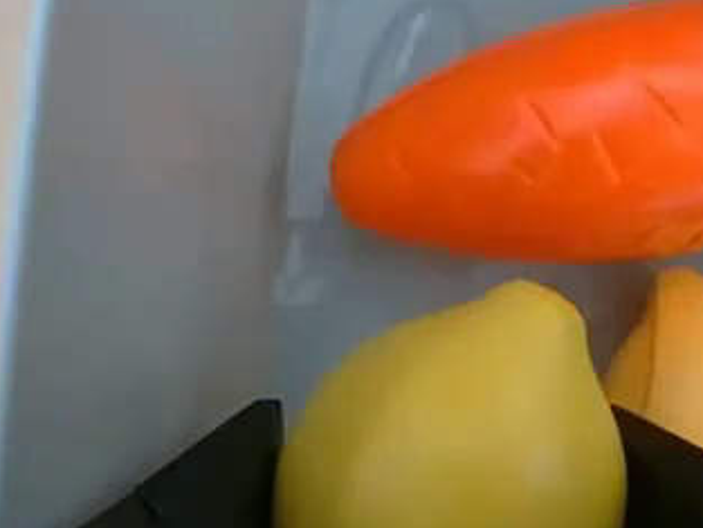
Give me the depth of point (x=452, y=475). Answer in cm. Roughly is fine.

7 cm.

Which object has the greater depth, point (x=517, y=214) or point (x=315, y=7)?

Point (x=315, y=7).

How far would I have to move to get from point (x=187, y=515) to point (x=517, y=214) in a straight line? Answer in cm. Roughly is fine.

6 cm.

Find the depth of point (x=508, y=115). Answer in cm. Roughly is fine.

10 cm.

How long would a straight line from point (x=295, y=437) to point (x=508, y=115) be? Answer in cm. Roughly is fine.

5 cm.

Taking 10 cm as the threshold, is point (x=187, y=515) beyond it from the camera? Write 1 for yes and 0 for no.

0

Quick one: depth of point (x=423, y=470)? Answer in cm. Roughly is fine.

7 cm.

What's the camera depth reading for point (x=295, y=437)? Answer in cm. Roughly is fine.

9 cm.

